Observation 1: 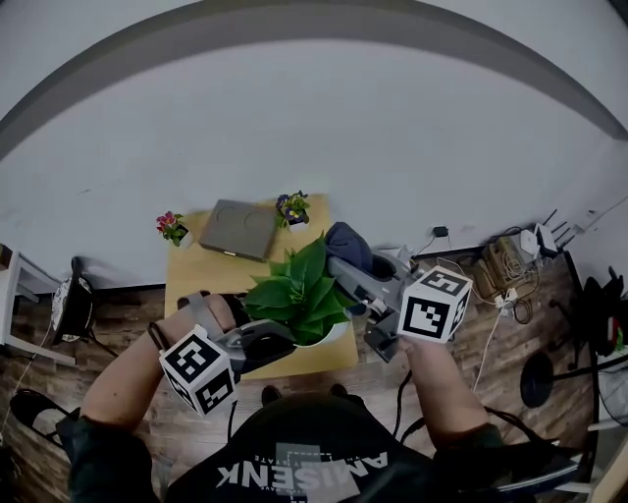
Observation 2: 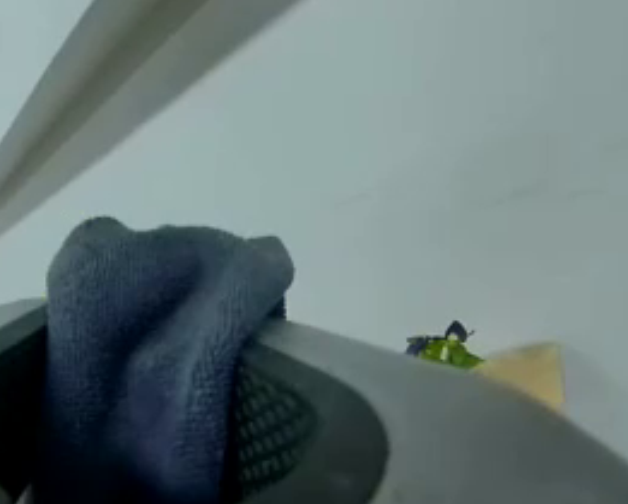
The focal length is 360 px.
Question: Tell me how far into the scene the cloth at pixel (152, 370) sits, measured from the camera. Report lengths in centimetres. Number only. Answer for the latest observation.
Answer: 8.9

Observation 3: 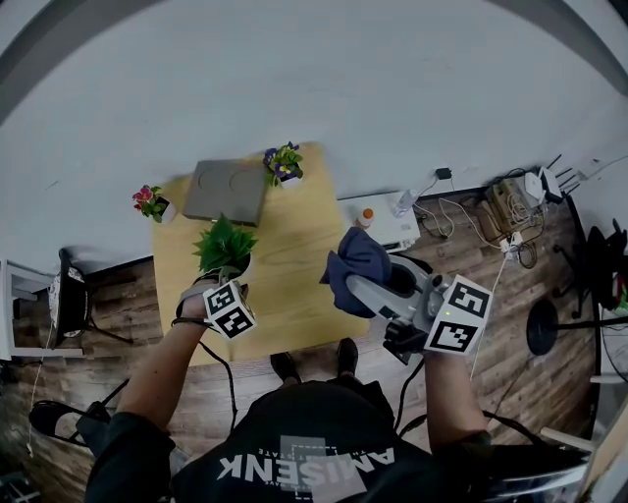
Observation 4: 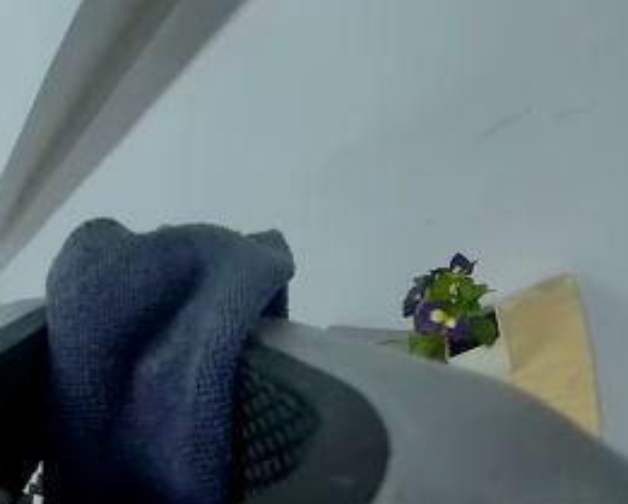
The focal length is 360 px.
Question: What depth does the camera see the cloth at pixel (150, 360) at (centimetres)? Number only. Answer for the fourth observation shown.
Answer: 9.3

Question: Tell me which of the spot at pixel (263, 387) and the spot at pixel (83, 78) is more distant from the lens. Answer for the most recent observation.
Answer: spot at pixel (83, 78)

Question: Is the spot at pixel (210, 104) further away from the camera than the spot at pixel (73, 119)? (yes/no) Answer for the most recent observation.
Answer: no

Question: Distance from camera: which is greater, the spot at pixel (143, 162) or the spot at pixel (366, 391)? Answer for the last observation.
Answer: spot at pixel (143, 162)

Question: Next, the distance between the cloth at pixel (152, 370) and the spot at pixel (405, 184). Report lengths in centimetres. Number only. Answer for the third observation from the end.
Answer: 47.9

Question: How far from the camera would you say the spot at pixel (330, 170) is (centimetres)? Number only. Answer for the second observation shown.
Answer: 54.8

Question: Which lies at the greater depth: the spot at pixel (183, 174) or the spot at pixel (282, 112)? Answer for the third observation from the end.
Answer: spot at pixel (183, 174)

